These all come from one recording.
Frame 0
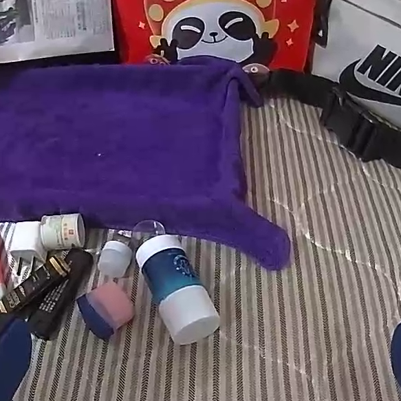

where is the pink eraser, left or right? left
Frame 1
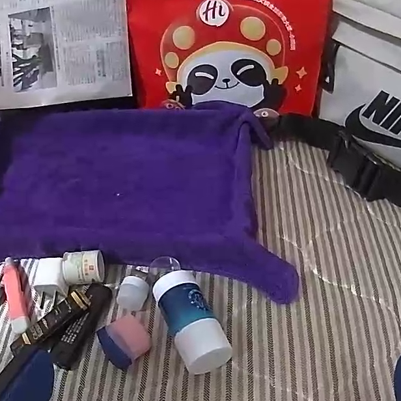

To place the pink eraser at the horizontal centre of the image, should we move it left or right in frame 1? right
